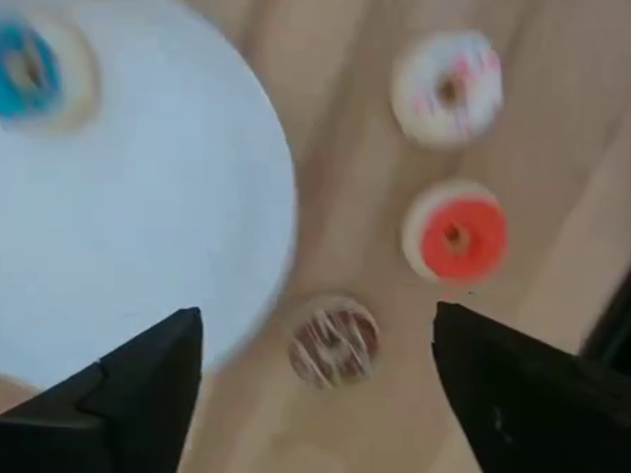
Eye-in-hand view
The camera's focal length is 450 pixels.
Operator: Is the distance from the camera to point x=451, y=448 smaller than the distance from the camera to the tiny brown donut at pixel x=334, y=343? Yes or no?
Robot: No.
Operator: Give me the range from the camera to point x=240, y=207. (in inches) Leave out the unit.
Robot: 8.4
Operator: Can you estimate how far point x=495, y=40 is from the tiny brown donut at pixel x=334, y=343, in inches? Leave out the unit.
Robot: 6.6
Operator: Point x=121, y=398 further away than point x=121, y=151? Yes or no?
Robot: No.
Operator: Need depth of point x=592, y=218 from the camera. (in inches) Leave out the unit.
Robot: 9.8
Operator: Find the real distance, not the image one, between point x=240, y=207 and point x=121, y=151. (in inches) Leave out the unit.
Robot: 2.5
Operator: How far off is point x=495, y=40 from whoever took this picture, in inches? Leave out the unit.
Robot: 8.6
